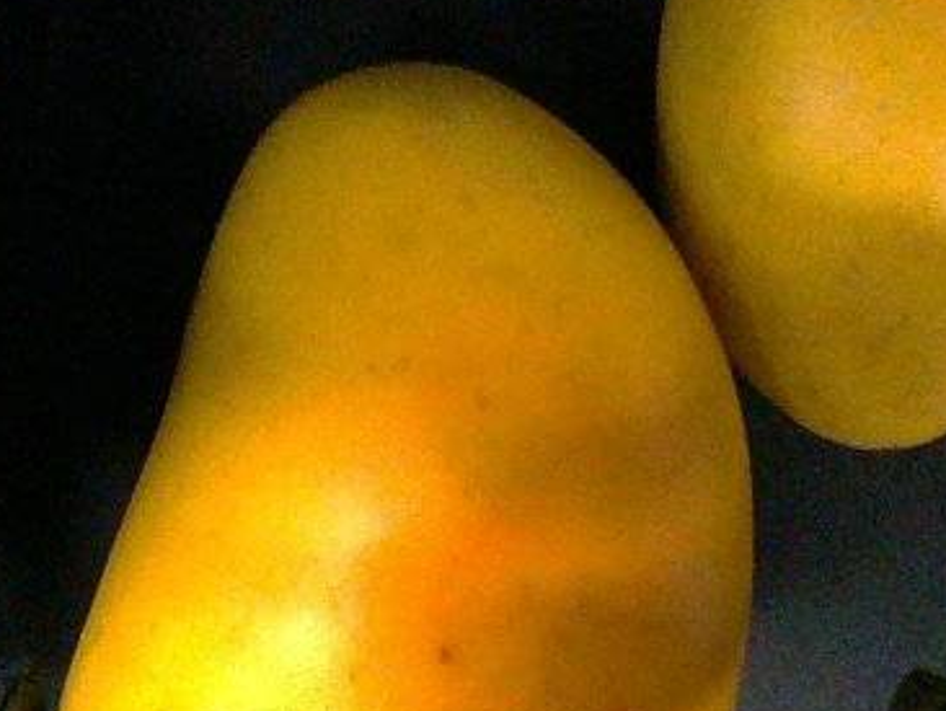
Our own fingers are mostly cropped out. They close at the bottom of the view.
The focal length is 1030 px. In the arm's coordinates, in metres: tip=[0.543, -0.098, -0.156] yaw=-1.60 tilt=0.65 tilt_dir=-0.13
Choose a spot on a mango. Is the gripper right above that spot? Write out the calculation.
Mango: at (396, 510)
Going straight down, the gripper lands at: (460, 700)
Offset right in the picture ≈ -0.009 m
Offset up in the picture ≈ 0.017 m
Picture right, in the arm's axes = (cos(yaw), sin(yaw)) = (cos(-1.60), sin(-1.60)) = (-0.029, -1.000)
Picture up, in the arm's axes = (-sin(yaw), cos(yaw)) = (1.000, -0.029)
Move = offset right · picture right + offset up · picture up = -0.009 · (-0.029, -1.000) + 0.017 · (1.000, -0.029) = (0.017, 0.009) m
Target = tip + move = (0.543, -0.098) + (0.017, 0.009) = (0.560, -0.089) m
Distance to move = √(0.017² + 0.009²) = 0.019 m
Lined up (within 0.02 m)? 0.019 < 0.02, so yes
